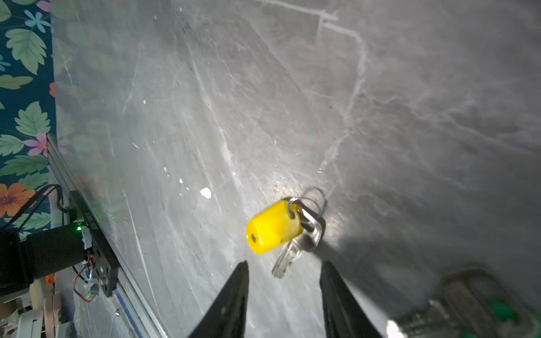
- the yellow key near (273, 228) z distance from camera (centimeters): 11
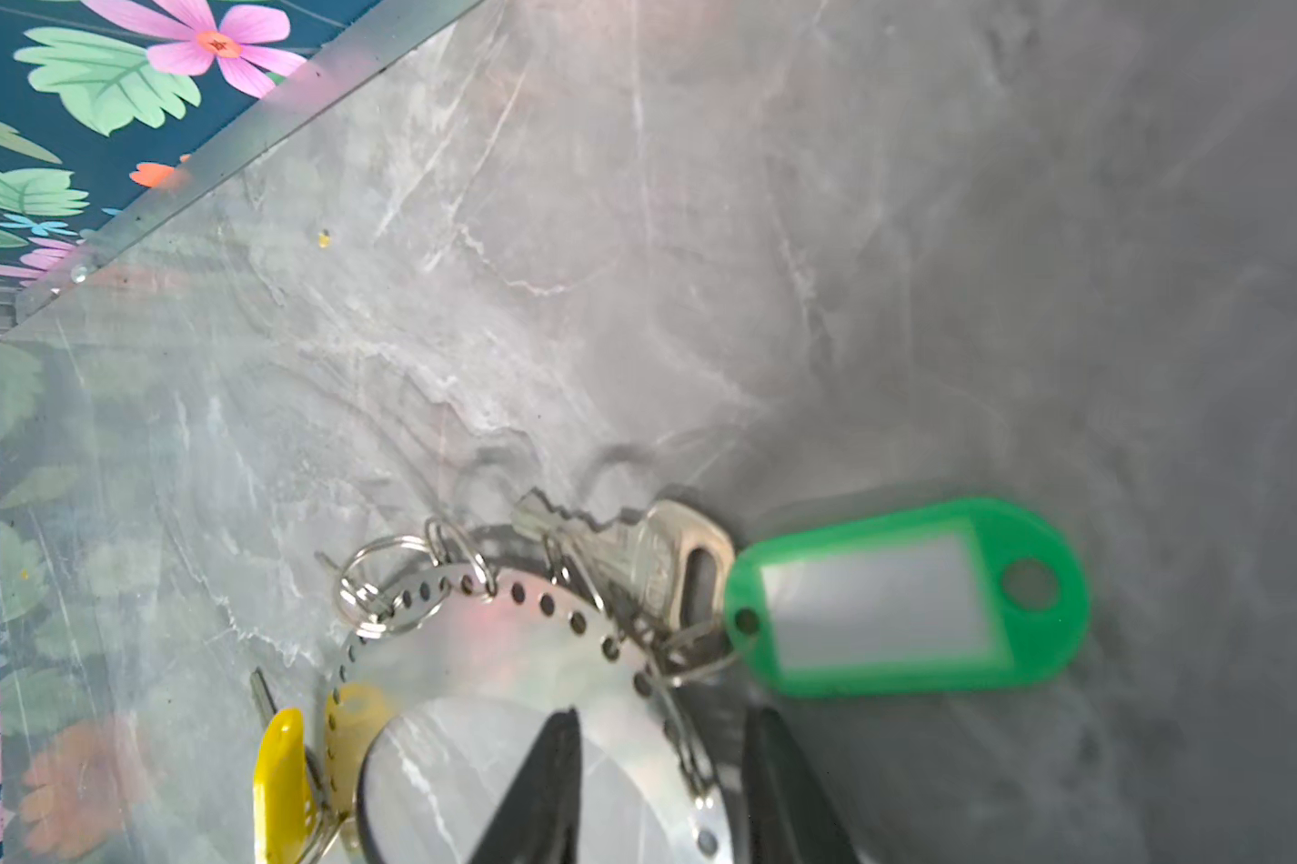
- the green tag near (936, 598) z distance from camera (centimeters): 9
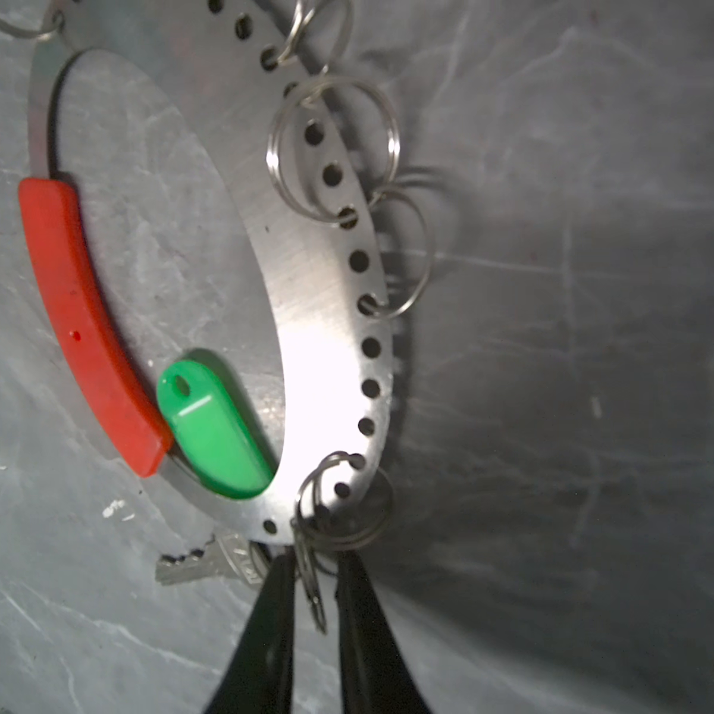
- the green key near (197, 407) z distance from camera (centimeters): 10
